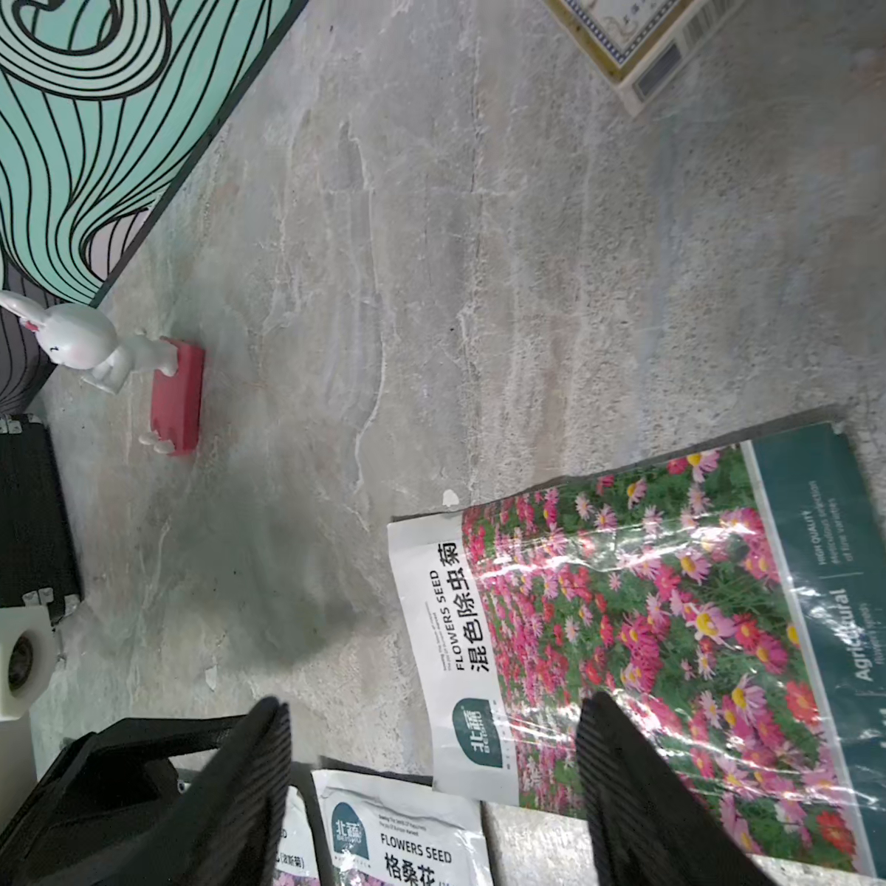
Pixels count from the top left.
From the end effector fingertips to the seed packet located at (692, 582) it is 108 millimeters.
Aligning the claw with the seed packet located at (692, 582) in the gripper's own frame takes 86 millimeters to the right and 22 millimeters down.
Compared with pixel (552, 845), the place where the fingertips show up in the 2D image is higher.
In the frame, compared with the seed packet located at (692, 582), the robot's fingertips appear lower.
